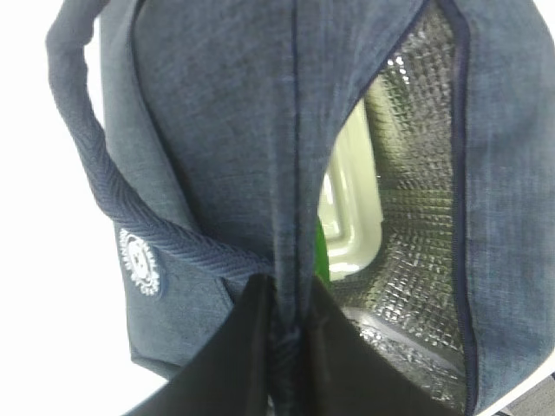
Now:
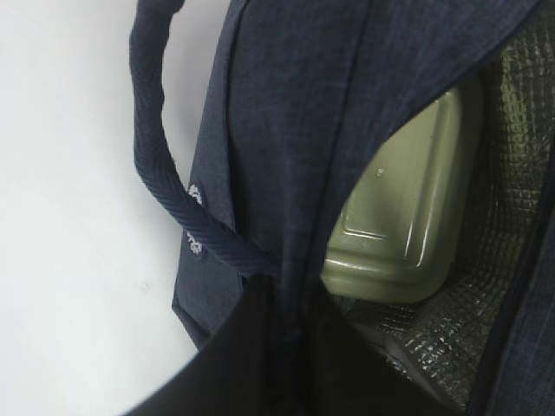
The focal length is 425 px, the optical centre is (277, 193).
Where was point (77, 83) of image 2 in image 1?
out of view
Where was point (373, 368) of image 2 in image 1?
on the gripper
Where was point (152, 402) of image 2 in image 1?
on the gripper
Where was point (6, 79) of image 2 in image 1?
out of view
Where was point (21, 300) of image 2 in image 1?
out of view
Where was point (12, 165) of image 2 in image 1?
out of view
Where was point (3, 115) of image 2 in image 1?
out of view
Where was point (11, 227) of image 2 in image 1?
out of view
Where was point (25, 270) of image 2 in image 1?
out of view
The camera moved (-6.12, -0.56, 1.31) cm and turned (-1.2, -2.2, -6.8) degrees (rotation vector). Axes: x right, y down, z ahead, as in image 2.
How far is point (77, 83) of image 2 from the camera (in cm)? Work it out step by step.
In image 1: out of view, so can't triangulate
Estimated depth ≈ 21.7 cm
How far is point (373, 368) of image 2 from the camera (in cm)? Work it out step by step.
In image 1: it moves with the camera, so can't triangulate
Estimated depth ≈ 7.4 cm
